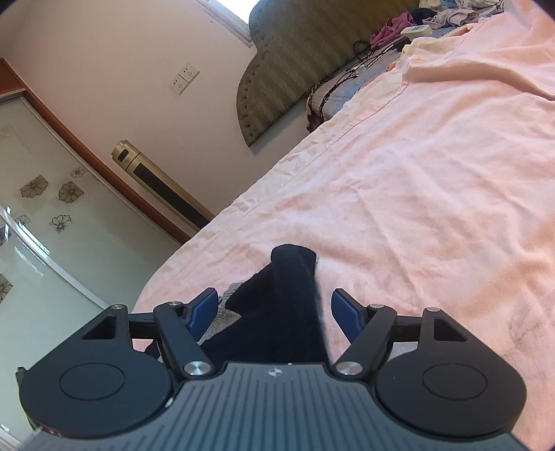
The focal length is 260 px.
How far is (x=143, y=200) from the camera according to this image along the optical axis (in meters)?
1.44

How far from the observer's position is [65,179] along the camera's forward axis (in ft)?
3.48

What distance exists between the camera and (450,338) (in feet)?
0.22

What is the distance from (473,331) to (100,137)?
1716mm

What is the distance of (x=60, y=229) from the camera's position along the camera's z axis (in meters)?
0.90

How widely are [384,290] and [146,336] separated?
146 millimetres

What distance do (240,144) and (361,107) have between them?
941mm

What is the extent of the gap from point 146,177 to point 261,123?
62.5 centimetres

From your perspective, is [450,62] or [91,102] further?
[91,102]

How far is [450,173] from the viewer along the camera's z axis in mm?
175

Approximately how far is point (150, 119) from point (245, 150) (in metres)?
0.56

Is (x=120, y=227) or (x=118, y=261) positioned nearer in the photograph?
(x=118, y=261)

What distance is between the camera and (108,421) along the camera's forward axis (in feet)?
0.11

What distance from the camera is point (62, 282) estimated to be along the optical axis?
77.1cm

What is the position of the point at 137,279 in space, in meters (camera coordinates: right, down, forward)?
(-0.677, 0.231, 1.140)

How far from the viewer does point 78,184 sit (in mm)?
1125

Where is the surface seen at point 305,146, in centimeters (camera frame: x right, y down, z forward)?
(6.3, -17.6, 51.0)

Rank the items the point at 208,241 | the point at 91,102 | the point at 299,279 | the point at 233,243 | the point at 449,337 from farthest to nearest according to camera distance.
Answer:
the point at 91,102
the point at 208,241
the point at 233,243
the point at 299,279
the point at 449,337

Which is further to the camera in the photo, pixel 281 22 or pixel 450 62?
pixel 281 22

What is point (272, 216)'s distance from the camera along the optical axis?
0.39m

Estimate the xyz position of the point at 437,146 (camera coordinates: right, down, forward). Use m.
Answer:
(0.158, -0.083, 0.205)

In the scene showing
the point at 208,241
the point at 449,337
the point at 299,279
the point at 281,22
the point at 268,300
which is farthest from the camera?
the point at 281,22

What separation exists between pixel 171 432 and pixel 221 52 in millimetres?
1378
